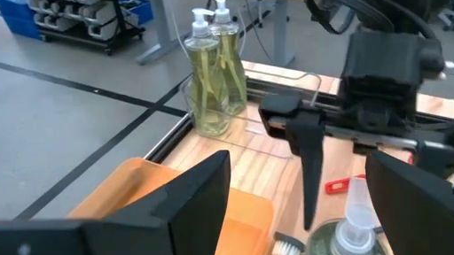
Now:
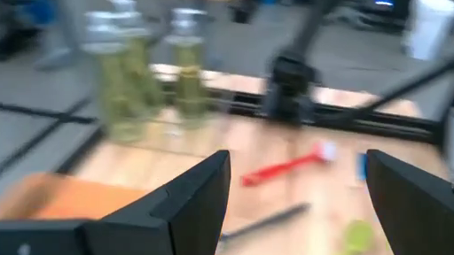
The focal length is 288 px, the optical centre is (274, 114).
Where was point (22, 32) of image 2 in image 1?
[127, 31]
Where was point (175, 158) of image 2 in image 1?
[255, 156]
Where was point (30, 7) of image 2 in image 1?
[134, 10]
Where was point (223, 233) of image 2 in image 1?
[304, 243]
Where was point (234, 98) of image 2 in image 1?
[315, 99]
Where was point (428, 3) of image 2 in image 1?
out of view
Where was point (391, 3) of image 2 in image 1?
out of view
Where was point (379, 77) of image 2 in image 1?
out of view
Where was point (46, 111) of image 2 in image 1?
[140, 100]
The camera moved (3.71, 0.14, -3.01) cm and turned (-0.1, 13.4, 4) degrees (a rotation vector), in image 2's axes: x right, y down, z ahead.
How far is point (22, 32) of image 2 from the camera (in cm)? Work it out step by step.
In image 1: (127, 31)
Lens distortion: small
Corrected for the turn = (127, 31) rotated by (0.1, -13.4, -4) degrees = (22, 31)
Shift in y = 31 − 32 = -1 px, too small to triangulate
Depth ≈ 243.8 cm
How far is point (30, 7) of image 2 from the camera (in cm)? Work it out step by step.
In image 1: (134, 10)
Lens distortion: small
Corrected for the turn = (134, 10) rotated by (0.1, -13.4, -4) degrees = (29, 6)
Shift in x = 29 − 30 = -1 px, too small to triangulate
Depth ≈ 255.2 cm
